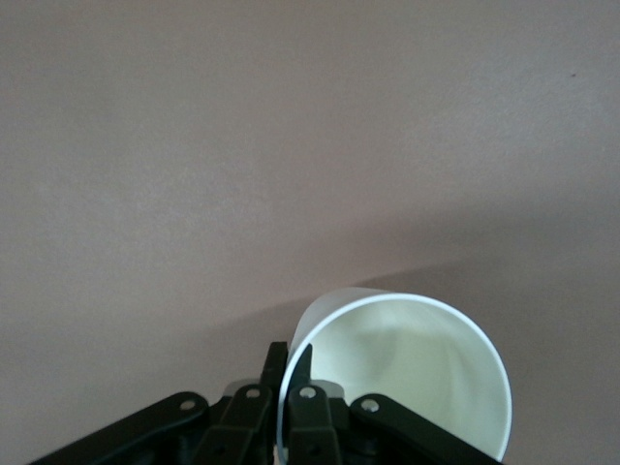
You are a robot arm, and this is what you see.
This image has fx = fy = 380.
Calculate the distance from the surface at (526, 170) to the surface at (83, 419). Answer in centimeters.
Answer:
32.4
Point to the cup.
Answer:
(407, 379)
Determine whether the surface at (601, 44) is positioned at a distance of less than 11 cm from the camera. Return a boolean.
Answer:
false
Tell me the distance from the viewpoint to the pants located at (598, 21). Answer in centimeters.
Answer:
no pants visible
